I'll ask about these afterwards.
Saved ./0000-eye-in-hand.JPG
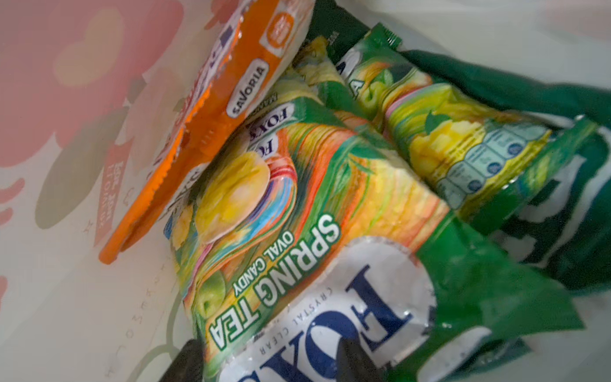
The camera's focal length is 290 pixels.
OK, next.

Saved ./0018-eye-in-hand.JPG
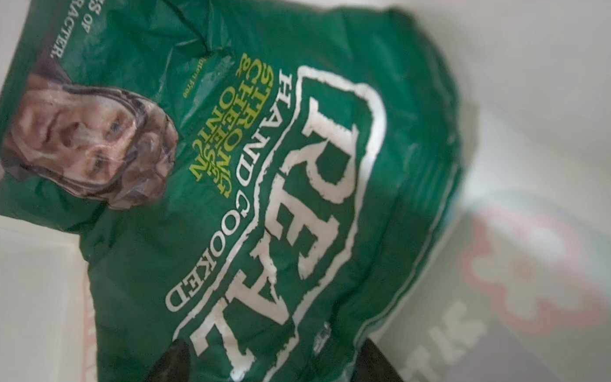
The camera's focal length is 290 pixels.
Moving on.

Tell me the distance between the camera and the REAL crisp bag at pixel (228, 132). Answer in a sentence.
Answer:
The range from the camera to the REAL crisp bag at pixel (228, 132) is 12.4 cm.
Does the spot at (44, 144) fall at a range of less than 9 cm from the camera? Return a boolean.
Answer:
false
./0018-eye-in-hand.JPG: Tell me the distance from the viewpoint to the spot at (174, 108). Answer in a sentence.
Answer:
The spot at (174, 108) appears at a camera distance of 13.5 cm.
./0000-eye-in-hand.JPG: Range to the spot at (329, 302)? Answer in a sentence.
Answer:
The distance between the lens and the spot at (329, 302) is 12.1 cm.
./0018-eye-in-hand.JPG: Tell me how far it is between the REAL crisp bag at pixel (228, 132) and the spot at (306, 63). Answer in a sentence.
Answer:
The direct distance between the REAL crisp bag at pixel (228, 132) and the spot at (306, 63) works out to 4.3 cm.
